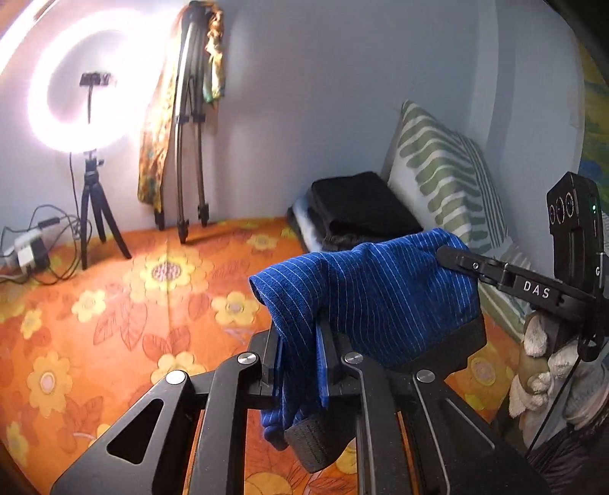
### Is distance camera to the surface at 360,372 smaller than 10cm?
Yes

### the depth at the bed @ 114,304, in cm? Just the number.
27.0

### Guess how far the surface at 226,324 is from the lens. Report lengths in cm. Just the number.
29.6

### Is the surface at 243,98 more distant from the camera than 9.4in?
Yes

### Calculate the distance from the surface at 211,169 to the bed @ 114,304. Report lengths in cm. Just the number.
34.7

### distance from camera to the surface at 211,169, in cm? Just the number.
47.4

